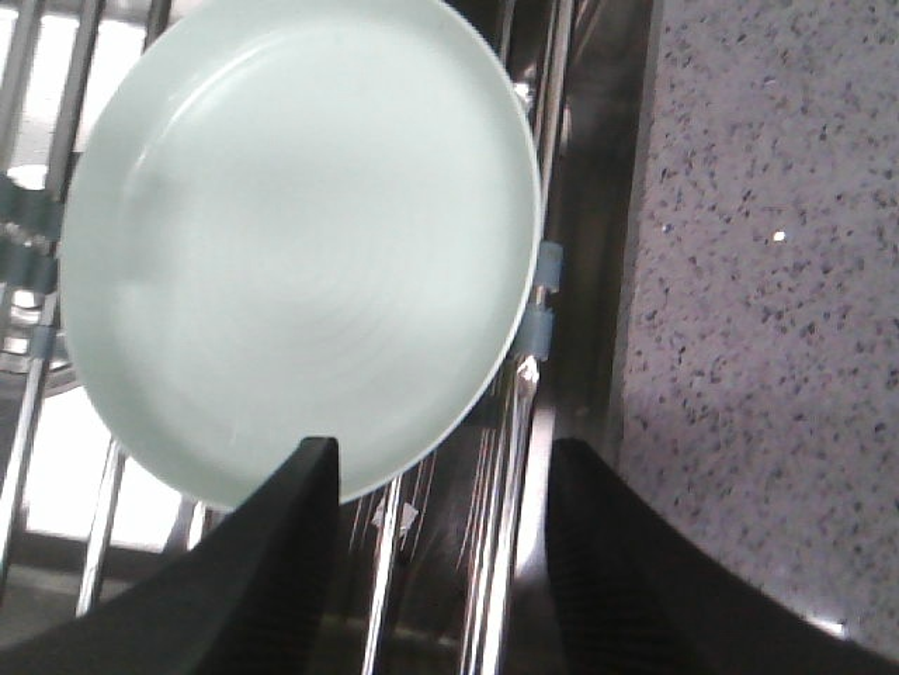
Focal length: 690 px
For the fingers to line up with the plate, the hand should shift 2.1 inches to the left.
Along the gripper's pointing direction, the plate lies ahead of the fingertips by 5.6 inches.
